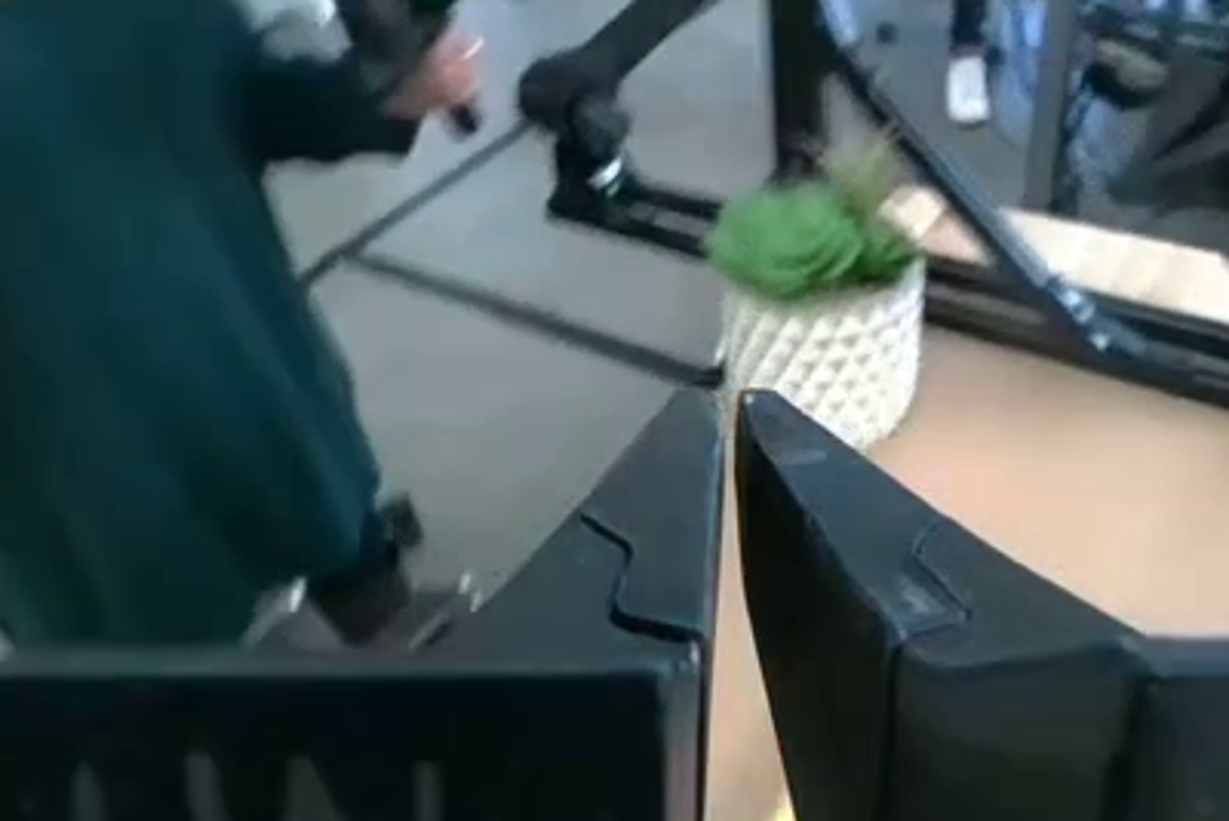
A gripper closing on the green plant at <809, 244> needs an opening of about 114 millimetres.
